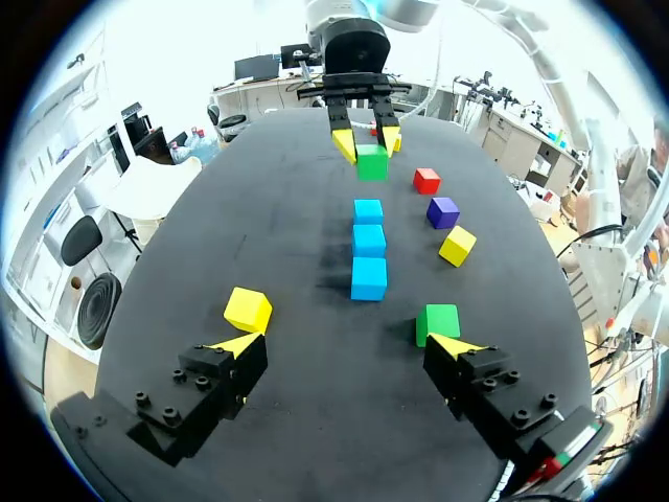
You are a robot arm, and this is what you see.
Q1. From the camera's point of view, is the spot at pixel (324, 351) or the spot at pixel (492, 138) farther away?
A1. spot at pixel (492, 138)

Q2. What's farther from the viewpoint: the spot at pixel (169, 350) or the spot at pixel (241, 200)?
A2. spot at pixel (241, 200)

Q3. please estimate depth for the spot at pixel (277, 106)
Report lengths in m. Leave out the unit.
A3. 2.288

Q4. I want to know how far the spot at pixel (406, 170) is from the camera. Report lengths in m. Leave out the unit.
A4. 0.365

Q5. How far into the scene is the spot at pixel (430, 282), counting from the camera in m? Leave out the unit.
A5. 0.225

Q6. How long would a straight line from the spot at pixel (492, 138) to the spot at pixel (324, 351) be in m? Leave out the unit.
A6. 2.271

